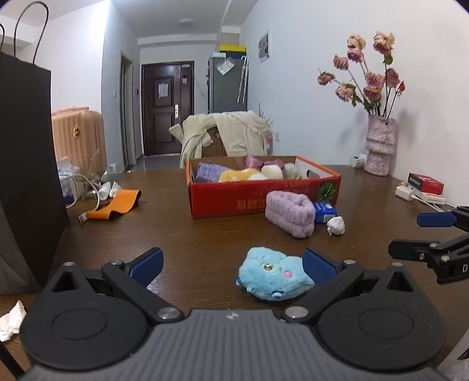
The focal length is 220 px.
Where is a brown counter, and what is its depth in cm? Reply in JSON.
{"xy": [205, 234], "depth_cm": 35.4}
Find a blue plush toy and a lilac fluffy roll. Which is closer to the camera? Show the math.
Blue plush toy: pixel (274, 277), depth ≈ 21.3 cm
Lilac fluffy roll: pixel (290, 212), depth ≈ 34.3 cm
Comparison: 21.3 < 34.3
Answer: blue plush toy
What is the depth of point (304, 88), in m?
1.406
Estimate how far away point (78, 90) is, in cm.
201.5
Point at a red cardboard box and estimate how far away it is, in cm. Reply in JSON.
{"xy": [258, 196], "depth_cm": 41.0}
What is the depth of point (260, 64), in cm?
222.7
